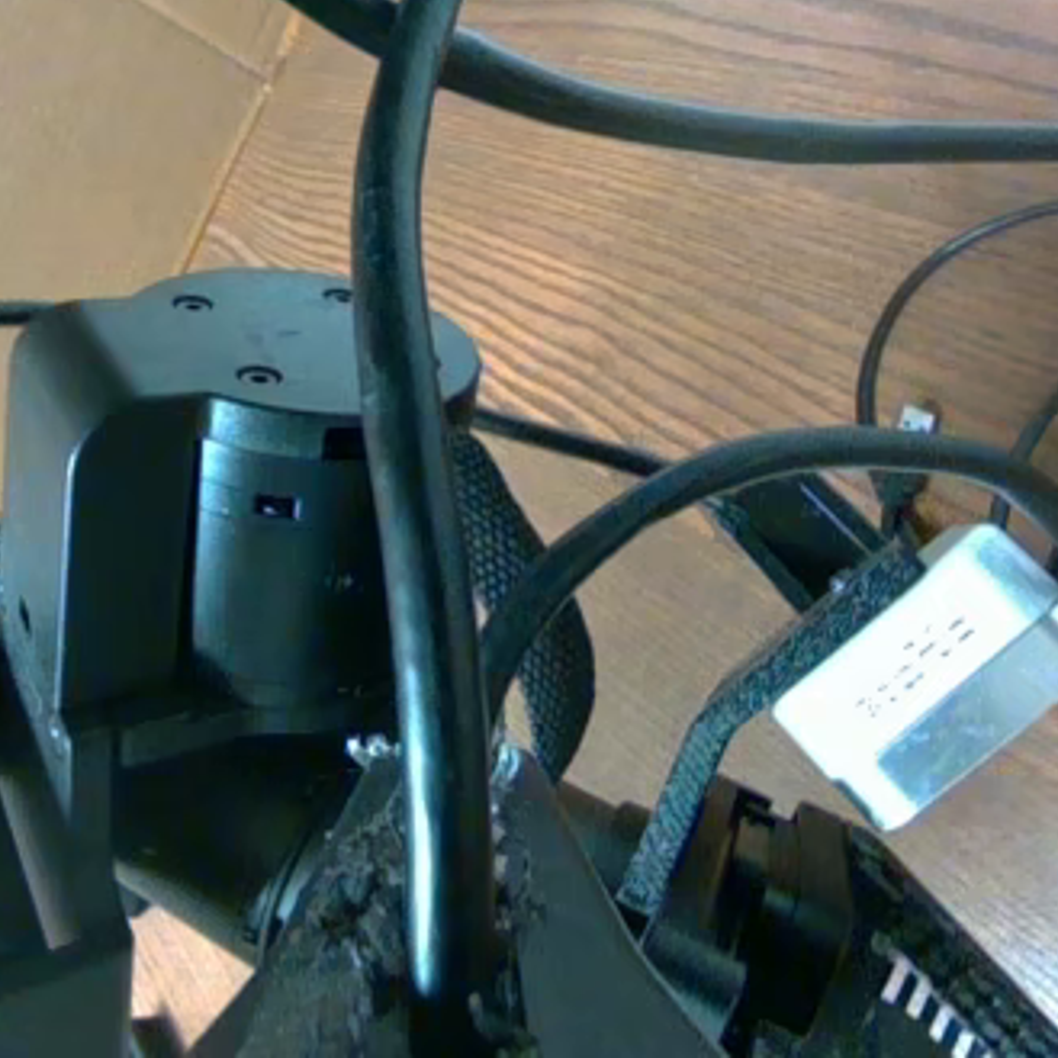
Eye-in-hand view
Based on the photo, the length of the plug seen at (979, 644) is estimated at 4cm.
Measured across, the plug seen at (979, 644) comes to 2cm.
